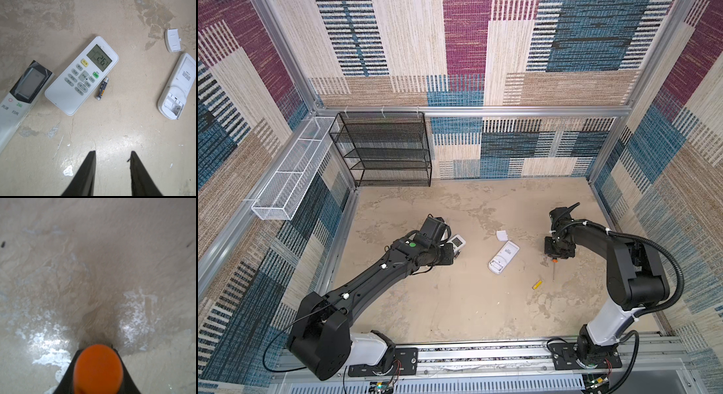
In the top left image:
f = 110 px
How much length does the white remote control near <180, 81> have? [cm] approximately 14.8cm
For my depth test, please say which of the black battery near <102, 88> and the white remote control near <180, 81> is the farther object. the white remote control
What's the distance between the white remote control near <180, 81> and the black battery near <102, 88>? [cm] approximately 18.0cm
